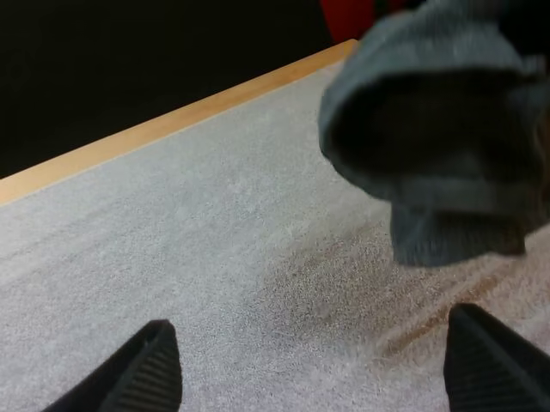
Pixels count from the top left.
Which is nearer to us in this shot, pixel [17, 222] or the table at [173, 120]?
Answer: Looks like pixel [17, 222].
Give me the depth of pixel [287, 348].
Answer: Around 17.3 inches.
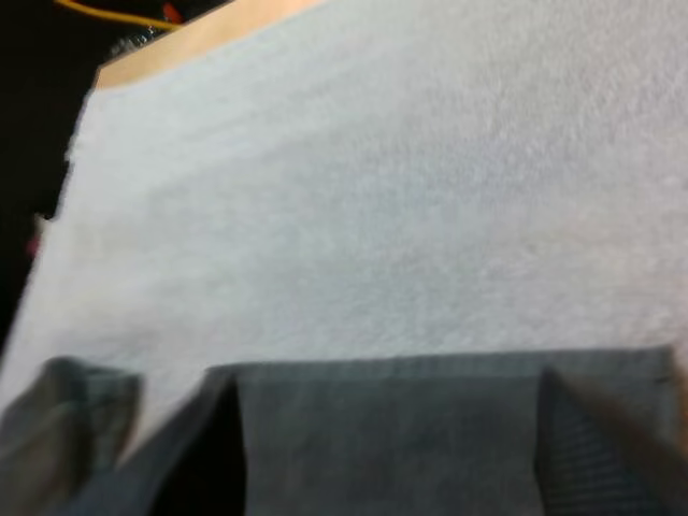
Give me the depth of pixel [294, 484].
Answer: Around 15.9 inches.
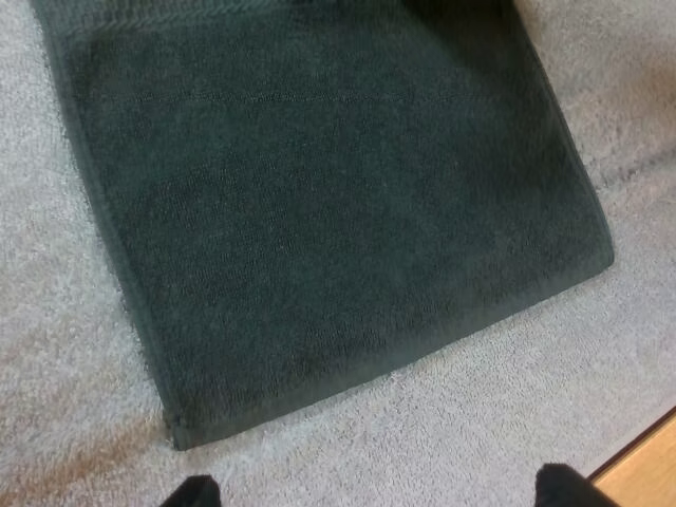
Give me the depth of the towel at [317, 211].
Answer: Around 14.5 inches.
